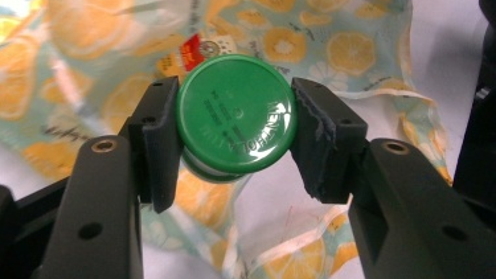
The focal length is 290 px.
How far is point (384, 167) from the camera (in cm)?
6.3
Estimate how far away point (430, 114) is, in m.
0.240
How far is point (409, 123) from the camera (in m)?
0.253
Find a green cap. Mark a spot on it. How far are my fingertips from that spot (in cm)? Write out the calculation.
Where the fingertips would meet: pixel (228, 116), depth ~ 10.8 cm
Green cap: pixel (236, 110), depth ~ 8.5 cm
Ahead = object depth - fingertip depth = 8.5 - 10.8 = -2.3 cm
Right of the fingertips ~ 0.1 cm
Down from the fingertips ~ -0.1 cm
Straight-line distance = sqrt(ahead**2 + right**2 + down**2) = sqrt((-2.3)**2 + 0.1**2 + (-0.1)**2) = 2.3 cm
